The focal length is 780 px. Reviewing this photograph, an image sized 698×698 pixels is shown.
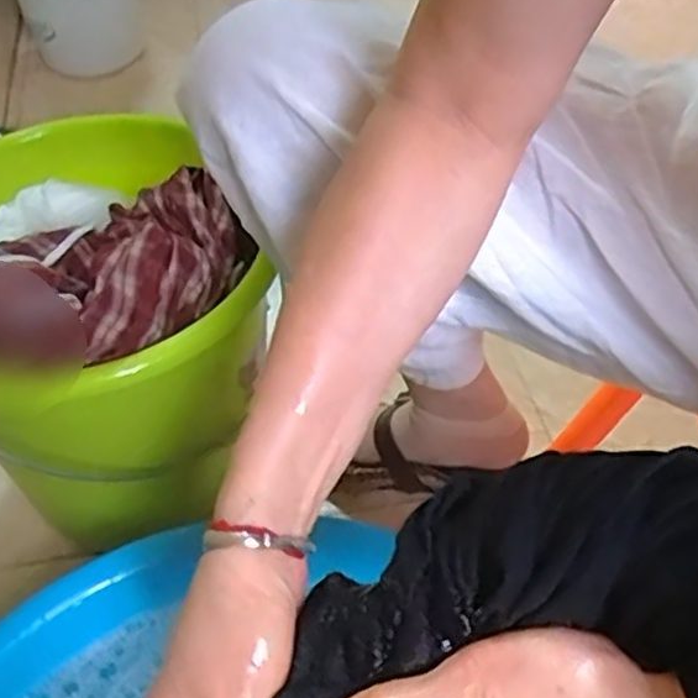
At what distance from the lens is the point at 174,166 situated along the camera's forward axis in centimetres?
71.1

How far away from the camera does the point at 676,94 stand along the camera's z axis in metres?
0.442

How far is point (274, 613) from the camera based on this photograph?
12.73 inches

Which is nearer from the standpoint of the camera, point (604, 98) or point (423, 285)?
point (423, 285)

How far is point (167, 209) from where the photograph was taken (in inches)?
24.35

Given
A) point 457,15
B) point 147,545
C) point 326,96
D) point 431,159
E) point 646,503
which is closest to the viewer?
point 646,503

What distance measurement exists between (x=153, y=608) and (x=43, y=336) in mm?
213

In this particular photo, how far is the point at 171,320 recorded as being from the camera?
526 mm

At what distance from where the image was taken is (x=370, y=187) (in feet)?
1.167

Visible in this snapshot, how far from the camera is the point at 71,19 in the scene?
1137 millimetres

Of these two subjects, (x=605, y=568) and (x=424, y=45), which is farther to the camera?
(x=424, y=45)

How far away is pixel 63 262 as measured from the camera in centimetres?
58.0

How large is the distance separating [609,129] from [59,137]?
46.6 centimetres

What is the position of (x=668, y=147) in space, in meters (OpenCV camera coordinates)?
(0.176, -0.111, 0.437)

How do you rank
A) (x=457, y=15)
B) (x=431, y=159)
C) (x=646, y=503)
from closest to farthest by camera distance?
(x=646, y=503), (x=457, y=15), (x=431, y=159)

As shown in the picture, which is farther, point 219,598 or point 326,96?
point 326,96

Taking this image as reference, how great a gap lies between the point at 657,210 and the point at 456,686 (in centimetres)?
26.1

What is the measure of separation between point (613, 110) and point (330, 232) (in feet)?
0.592

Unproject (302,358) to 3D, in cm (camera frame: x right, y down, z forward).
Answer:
(-2.1, 0.4, 35.0)

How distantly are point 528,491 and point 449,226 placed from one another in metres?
0.122

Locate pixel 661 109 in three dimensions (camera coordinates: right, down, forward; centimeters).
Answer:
(17.3, -13.3, 43.8)

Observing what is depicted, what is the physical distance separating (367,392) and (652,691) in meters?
0.155

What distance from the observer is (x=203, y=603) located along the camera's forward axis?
0.325m
